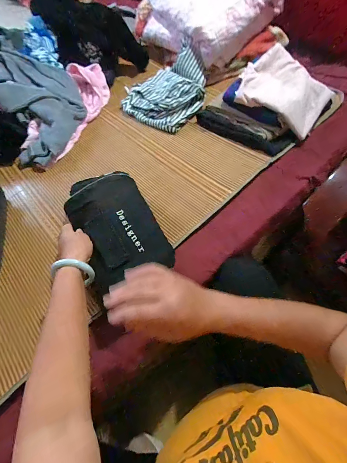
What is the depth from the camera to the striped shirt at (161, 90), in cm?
76.7
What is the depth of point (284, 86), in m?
0.593
